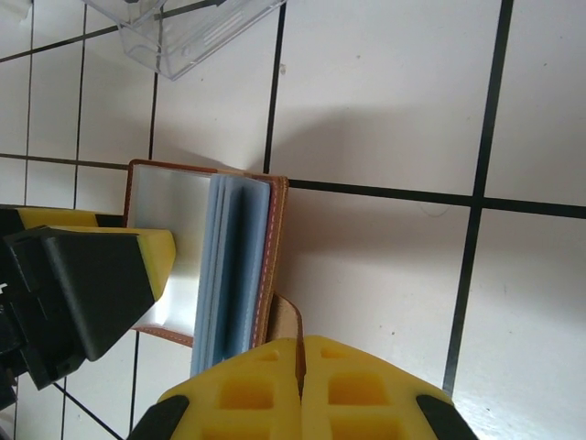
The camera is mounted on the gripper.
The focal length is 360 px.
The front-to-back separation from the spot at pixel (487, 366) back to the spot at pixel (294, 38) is four centimetres.
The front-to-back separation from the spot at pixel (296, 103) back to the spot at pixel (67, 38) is thirteen centimetres.
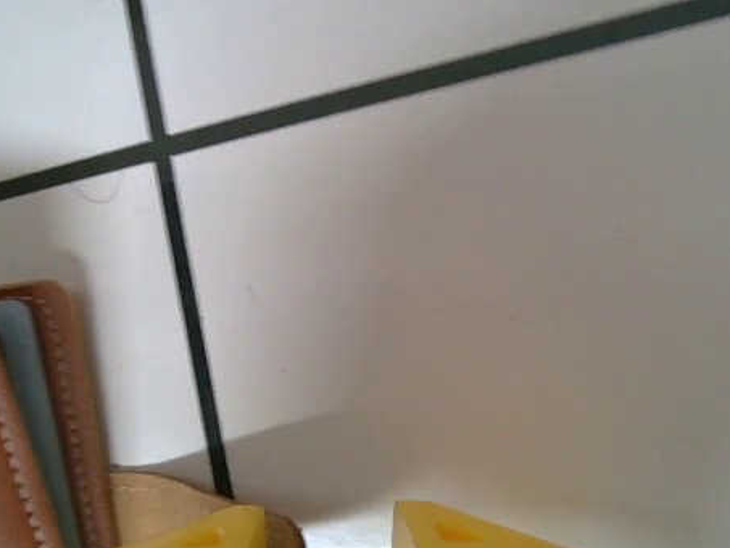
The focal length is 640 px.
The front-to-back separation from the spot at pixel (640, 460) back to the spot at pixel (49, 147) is two centimetres.
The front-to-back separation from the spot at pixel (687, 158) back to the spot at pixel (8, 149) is three centimetres.
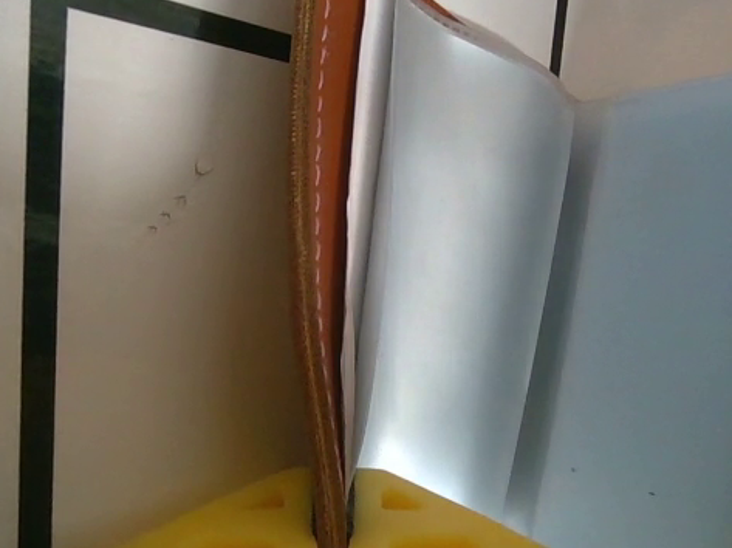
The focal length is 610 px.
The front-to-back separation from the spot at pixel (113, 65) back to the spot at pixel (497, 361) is five centimetres.
